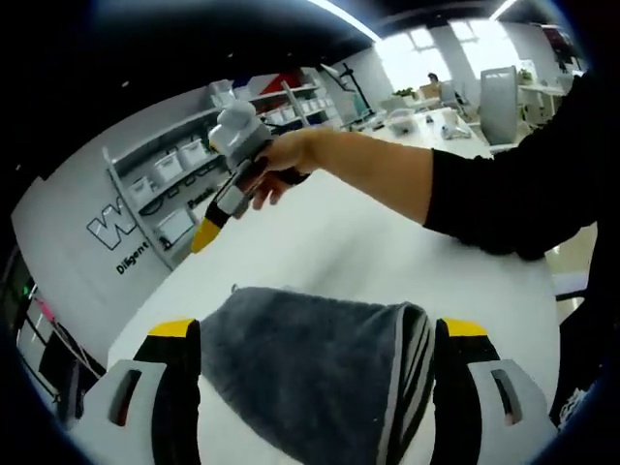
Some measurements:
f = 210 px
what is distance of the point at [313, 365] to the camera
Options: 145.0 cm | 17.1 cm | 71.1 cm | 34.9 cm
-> 17.1 cm
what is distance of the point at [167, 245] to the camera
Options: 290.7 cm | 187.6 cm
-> 187.6 cm
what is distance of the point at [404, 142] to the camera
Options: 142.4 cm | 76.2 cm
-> 76.2 cm
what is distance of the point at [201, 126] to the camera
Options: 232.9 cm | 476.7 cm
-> 232.9 cm
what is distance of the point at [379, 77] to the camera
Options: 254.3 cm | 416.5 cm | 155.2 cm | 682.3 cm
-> 416.5 cm
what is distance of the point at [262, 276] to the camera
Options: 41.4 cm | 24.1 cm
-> 41.4 cm
